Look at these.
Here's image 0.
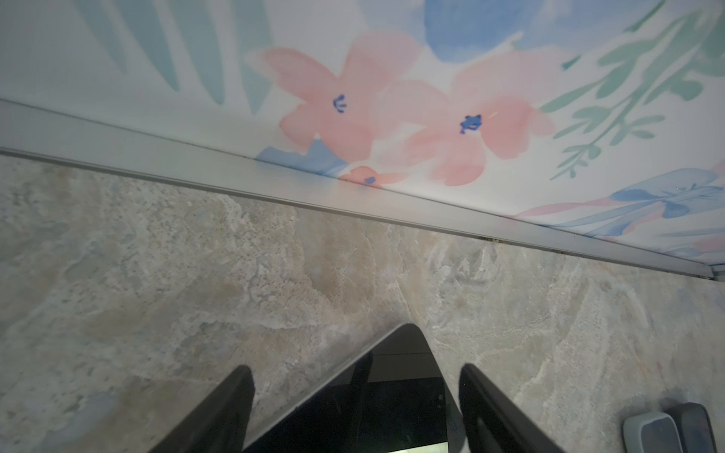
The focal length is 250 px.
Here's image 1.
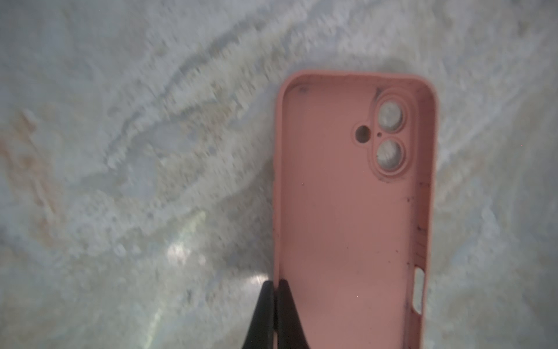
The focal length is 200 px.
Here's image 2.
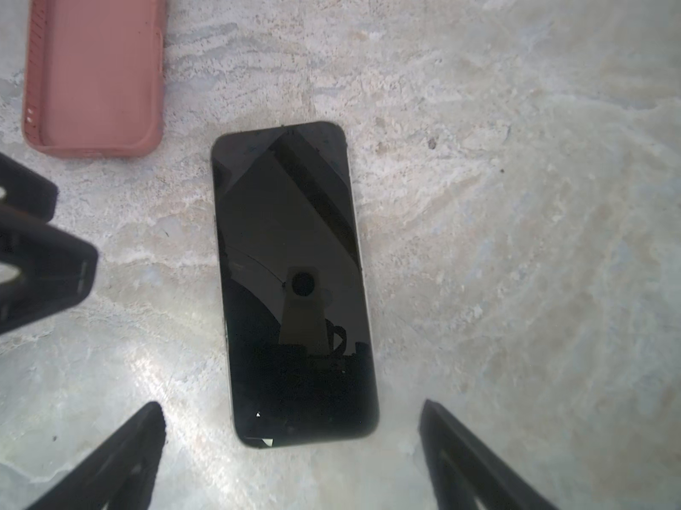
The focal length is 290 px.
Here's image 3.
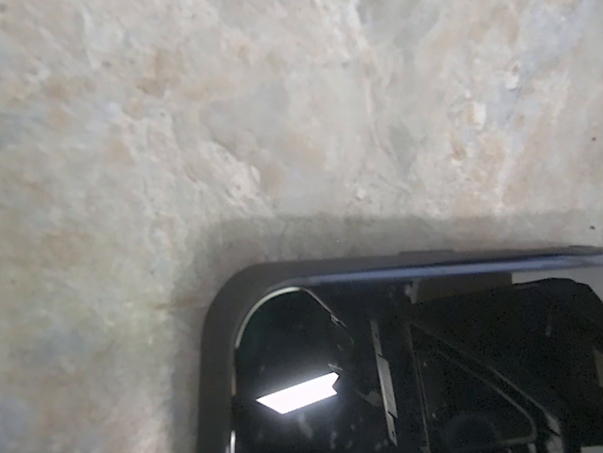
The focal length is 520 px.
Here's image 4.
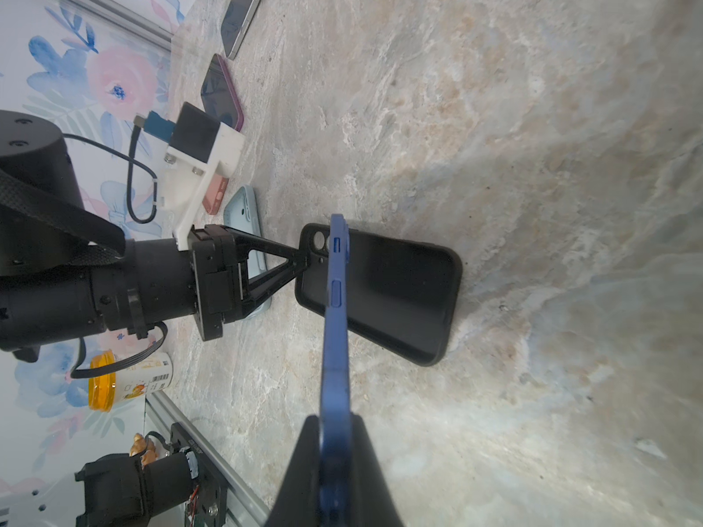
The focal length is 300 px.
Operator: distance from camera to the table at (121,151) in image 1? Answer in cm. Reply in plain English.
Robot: It's 8.9 centimeters away.
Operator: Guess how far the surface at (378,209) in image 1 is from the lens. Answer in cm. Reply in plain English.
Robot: Maybe 10.0 centimeters.
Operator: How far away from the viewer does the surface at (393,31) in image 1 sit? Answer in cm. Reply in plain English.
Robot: Approximately 9.1 centimeters.
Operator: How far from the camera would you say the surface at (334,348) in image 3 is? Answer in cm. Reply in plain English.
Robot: About 10.2 centimeters from the camera.
